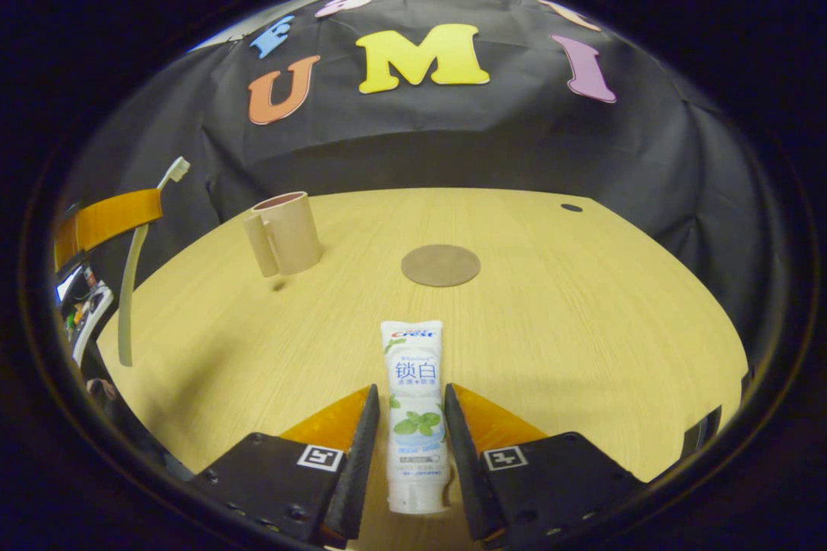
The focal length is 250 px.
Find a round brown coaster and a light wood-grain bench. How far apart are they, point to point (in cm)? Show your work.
Round brown coaster: at (440, 265), depth ≈ 30.0 cm
Light wood-grain bench: at (575, 321), depth ≈ 20.0 cm
Offset across the image ≈ 14.1 cm
Depth offset = 30.0 - 20.0 = 10.0 cm
Straight-line distance = √(offset across the image² + depth offset²) = √(14.1² + 10.0²) = 17.3 cm
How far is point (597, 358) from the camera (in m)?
0.16
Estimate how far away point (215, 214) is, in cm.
80.6
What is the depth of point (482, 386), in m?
0.16
